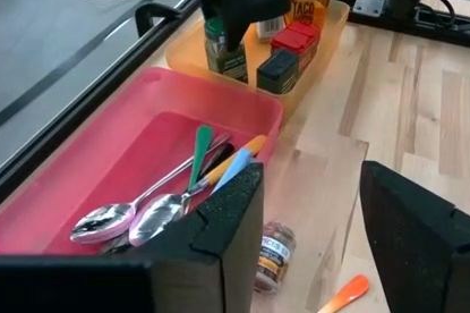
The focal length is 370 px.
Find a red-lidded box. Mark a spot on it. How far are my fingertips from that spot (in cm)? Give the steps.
Where the fingertips would meet: pixel (314, 176), depth: about 11.0 cm
Red-lidded box: pixel (298, 39), depth: about 48.6 cm
Ahead = object depth - fingertip depth = 48.6 - 11.0 = 37.6 cm
Right of the fingertips: about 1.3 cm
Down from the fingertips: about -11.6 cm
Distance = sqrt(ahead^2 + right^2 + down^2) = sqrt(37.6^2 + 1.3^2 + (-11.6)^2) = 39.4 cm
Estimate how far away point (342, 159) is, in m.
0.453
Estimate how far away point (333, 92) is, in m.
0.541
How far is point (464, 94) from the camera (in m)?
0.548
